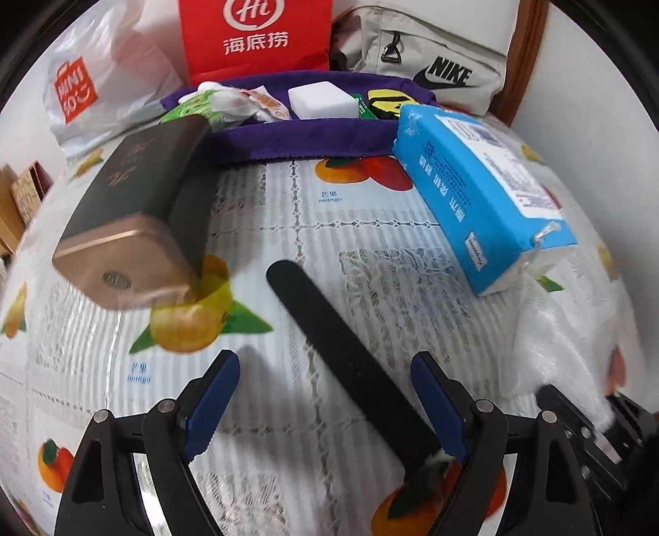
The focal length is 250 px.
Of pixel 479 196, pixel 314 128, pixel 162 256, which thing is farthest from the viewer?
pixel 314 128

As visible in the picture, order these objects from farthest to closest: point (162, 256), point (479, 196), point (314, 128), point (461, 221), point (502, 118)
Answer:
1. point (502, 118)
2. point (314, 128)
3. point (461, 221)
4. point (479, 196)
5. point (162, 256)

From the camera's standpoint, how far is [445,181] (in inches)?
5.83

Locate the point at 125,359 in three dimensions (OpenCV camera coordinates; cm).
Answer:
(-11.6, 4.3, 10.8)

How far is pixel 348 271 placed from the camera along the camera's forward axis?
147 mm

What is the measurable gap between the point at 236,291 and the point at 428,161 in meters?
0.16

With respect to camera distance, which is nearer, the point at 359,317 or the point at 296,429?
the point at 296,429

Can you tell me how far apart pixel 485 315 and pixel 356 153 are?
167mm

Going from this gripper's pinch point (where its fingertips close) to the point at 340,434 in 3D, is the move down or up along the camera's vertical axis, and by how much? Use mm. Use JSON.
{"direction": "down", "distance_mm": 34}

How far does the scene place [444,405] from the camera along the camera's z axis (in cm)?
7.7

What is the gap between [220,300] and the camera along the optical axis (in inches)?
5.25

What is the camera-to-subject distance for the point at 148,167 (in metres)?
0.10

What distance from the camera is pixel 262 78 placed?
0.26 m

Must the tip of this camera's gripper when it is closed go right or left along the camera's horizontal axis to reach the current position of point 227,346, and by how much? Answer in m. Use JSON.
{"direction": "left", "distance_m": 0.050}

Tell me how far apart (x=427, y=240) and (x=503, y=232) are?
6.2cm

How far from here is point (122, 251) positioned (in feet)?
0.28

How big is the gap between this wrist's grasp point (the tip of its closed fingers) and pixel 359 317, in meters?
0.03

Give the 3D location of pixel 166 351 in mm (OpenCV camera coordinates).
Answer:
(-87, 35, 115)

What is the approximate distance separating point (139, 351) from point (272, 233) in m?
0.11

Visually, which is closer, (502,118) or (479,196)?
(479,196)

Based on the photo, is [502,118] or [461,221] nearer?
[461,221]

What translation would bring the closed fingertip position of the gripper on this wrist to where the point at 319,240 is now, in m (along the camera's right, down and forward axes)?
(-0.003, -0.063, 0.027)

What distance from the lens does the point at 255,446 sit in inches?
3.84

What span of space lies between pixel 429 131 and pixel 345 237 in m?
0.10

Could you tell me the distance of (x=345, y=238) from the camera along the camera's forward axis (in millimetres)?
160

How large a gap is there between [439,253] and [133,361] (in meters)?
0.20

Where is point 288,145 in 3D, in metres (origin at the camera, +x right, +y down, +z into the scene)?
(-0.030, -0.114, 0.181)
